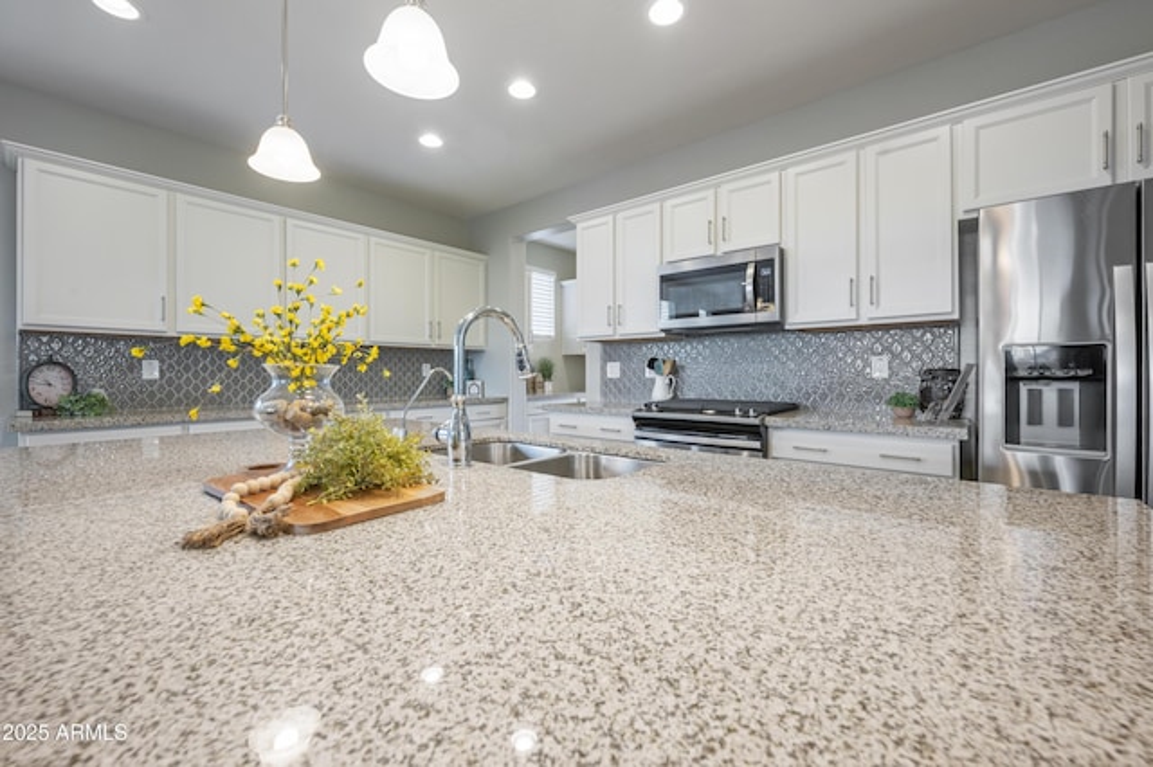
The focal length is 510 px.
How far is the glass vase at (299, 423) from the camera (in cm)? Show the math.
Edges: (285, 366), (285, 470)
Actual size ~ 23.4 cm
Apparent size = 470 - 366 = 104 px
Distance = focal length * actual size / apparent size = 510 * 23.4 / 104 = 114.8 cm
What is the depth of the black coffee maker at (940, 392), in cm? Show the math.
Edges: (935, 367), (935, 420)
Actual size ~ 26.8 cm
Apparent size = 420 - 367 = 53 px
Distance = focal length * actual size / apparent size = 510 * 26.8 / 53 = 257.9 cm
